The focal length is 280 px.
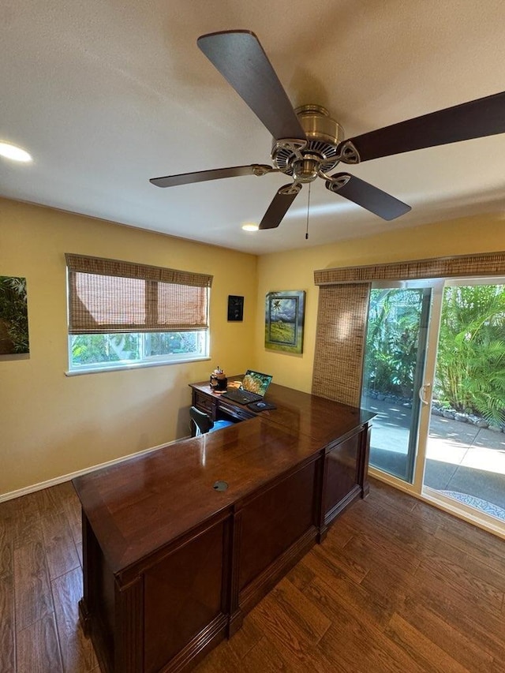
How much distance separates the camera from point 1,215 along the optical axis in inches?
83.4

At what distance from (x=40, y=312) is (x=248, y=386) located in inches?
77.7

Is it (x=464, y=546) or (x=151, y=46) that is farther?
(x=464, y=546)

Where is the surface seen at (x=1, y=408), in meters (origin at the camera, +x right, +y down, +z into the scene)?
(-2.00, 0.57, 2.23)

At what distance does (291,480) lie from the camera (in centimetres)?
170

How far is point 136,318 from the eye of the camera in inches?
113

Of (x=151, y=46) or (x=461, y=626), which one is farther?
(x=461, y=626)

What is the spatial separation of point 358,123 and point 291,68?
0.39 metres

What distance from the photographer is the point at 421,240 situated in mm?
2408

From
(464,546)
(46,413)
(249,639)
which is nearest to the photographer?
(249,639)

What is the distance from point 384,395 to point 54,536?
2.95m

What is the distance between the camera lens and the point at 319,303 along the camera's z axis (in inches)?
122

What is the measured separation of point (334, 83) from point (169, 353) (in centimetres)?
282

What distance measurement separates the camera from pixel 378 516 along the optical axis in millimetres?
2275

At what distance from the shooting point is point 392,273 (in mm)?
2479

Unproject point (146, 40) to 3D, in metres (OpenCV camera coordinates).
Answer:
(-0.32, -0.89, 0.84)

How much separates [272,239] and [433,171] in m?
1.70

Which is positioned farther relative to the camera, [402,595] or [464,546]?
[464,546]

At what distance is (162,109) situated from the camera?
1115 mm

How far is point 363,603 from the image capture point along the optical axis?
160 cm

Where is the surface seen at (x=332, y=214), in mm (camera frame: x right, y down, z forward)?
(631, -963, 2197)

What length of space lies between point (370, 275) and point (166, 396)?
2488mm

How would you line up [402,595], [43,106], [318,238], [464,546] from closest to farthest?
[43,106], [402,595], [464,546], [318,238]
